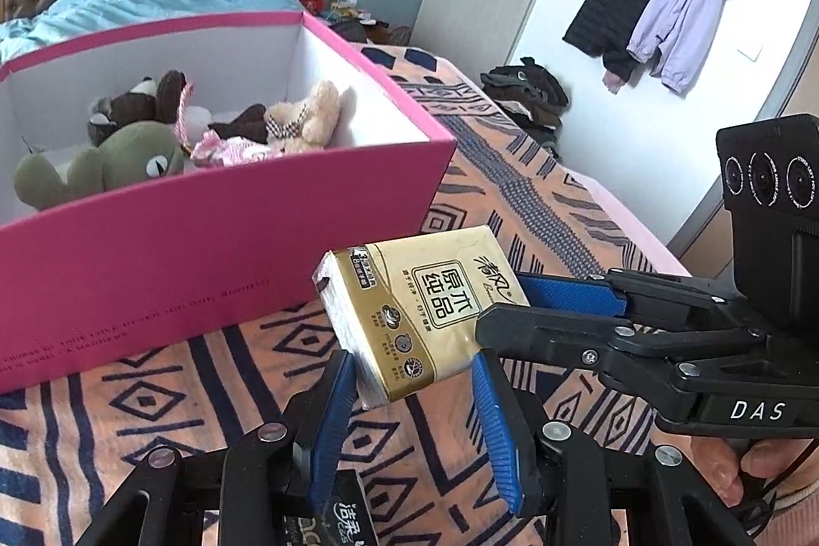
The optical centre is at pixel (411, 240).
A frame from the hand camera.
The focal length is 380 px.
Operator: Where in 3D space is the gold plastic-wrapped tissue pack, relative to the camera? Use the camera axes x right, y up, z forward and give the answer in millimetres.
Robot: (1, -15, 122)
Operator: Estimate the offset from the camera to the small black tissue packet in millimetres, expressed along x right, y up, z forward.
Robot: (-31, -110, 121)
